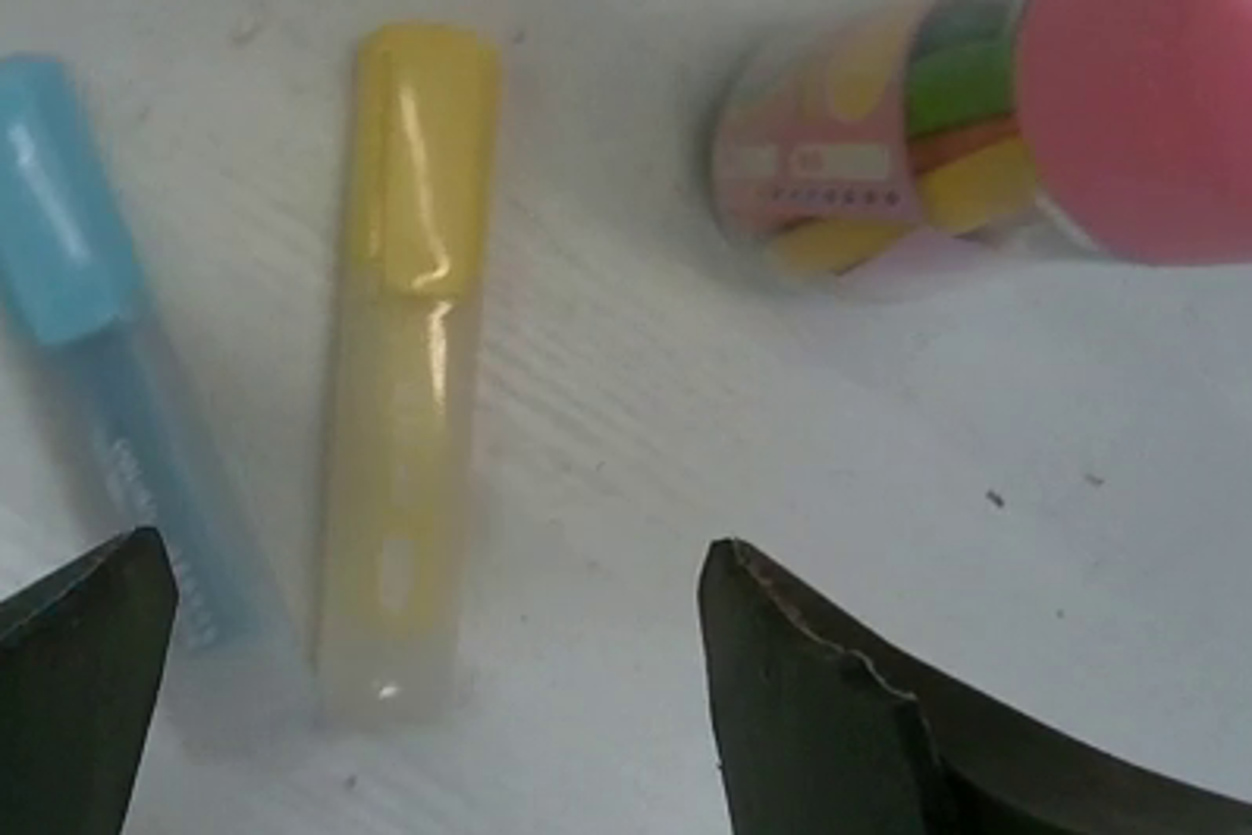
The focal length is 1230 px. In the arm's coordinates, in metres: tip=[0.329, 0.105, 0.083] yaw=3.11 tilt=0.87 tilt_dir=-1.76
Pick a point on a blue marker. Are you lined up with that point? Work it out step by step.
Blue marker: at (92, 368)
Going straight down, the gripper lands at: (382, 522)
Gap right in the image ≈ -0.046 m
Gap up in the image ≈ 0.025 m
Image right, in the arm's axes = (cos(yaw), sin(yaw)) = (cos(3.11), sin(3.11)) = (-1.000, 0.032)
Image up, in the arm's axes = (-sin(yaw), cos(yaw)) = (-0.032, -1.000)
Move = gap right · image right + gap up · image up = -0.046 · (-1.000, 0.032) + 0.025 · (-0.032, -1.000) = (0.045, -0.026) m
Target = tip + move = (0.329, 0.105) + (0.045, -0.026) = (0.374, 0.079) m
Distance to move = √(0.045² + (-0.026)²) = 0.052 m
Lined up (within 0.02 m)? 0.052 ≥ 0.02, so no
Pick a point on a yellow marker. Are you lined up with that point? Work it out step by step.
Yellow marker: at (396, 368)
Going straight down, the gripper lands at: (382, 522)
Gap right in the image ≈ 0.002 m
Gap up in the image ≈ 0.025 m
Image right, in the arm's axes = (cos(yaw), sin(yaw)) = (cos(3.11), sin(3.11)) = (-1.000, 0.032)
Image up, in the arm's axes = (-sin(yaw), cos(yaw)) = (-0.032, -1.000)
Move = gap right · image right + gap up · image up = 0.002 · (-1.000, 0.032) + 0.025 · (-0.032, -1.000) = (-0.003, -0.025) m
Target = tip + move = (0.329, 0.105) + (-0.003, -0.025) = (0.326, 0.080) m
Distance to move = √((-0.003)² + (-0.025)²) = 0.025 m
Lined up (within 0.02 m)? 0.025 ≥ 0.02, so no
